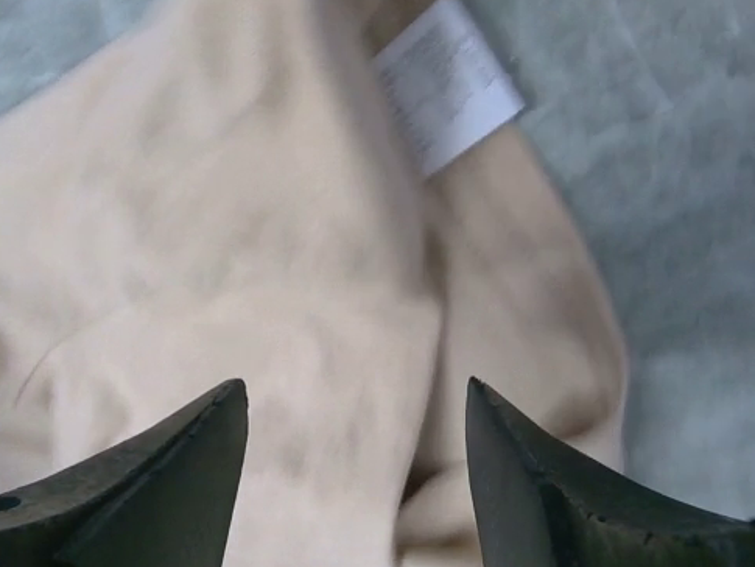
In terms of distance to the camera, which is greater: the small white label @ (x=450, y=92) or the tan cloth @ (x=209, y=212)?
the tan cloth
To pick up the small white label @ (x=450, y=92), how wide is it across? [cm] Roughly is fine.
around 3 cm
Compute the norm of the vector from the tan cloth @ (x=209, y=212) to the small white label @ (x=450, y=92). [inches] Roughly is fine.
around 4 in
